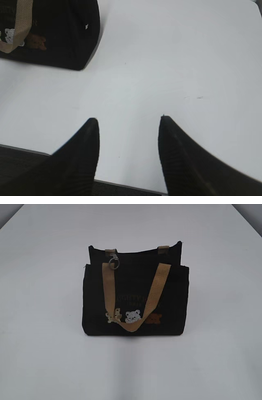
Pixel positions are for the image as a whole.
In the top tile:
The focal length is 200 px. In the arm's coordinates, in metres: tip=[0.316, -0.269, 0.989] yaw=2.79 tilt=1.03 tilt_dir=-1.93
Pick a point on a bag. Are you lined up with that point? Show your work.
Bag: at (61, 32)
Where the gripper would land if it went straight down: (126, 190)
Offset right in the image ≈ -0.114 m
Offset up in the image ≈ 0.241 m
Image right, in the arm's axes = (cos(yaw), sin(yaw)) = (cos(2.79), sin(2.79)) = (-0.939, 0.344)
Image up, in the arm's axes = (-sin(yaw), cos(yaw)) = (-0.344, -0.939)
Move = offset right × image right + offset up × image up = -0.114 × (-0.939, 0.344) + 0.241 × (-0.344, -0.939) = (0.024, -0.266) m
Target = tip + move = (0.316, -0.269) + (0.024, -0.266) = (0.340, -0.535) m
Distance to move = √(0.024² + (-0.266)²) = 0.267 m
Lined up (within 0.02 m)? 0.267 ≥ 0.02, so no
